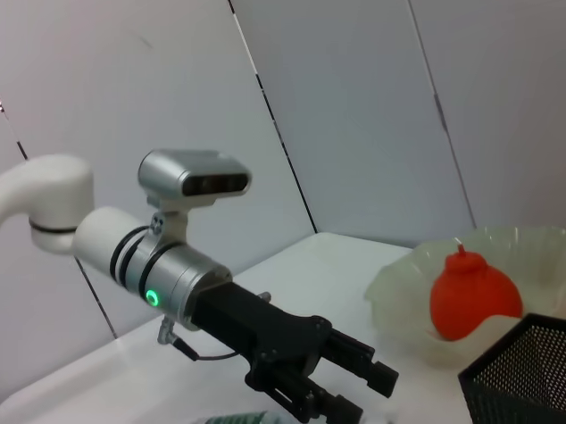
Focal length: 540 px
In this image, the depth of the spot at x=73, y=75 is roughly 33.1 in.
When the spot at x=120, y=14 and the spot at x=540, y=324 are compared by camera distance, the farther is the spot at x=120, y=14.
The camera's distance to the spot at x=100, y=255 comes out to 18.9 in.
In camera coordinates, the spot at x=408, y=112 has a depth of 27.2 in.
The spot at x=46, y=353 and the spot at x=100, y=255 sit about 18.7 in from each other.
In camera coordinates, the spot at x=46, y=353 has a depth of 33.9 in.
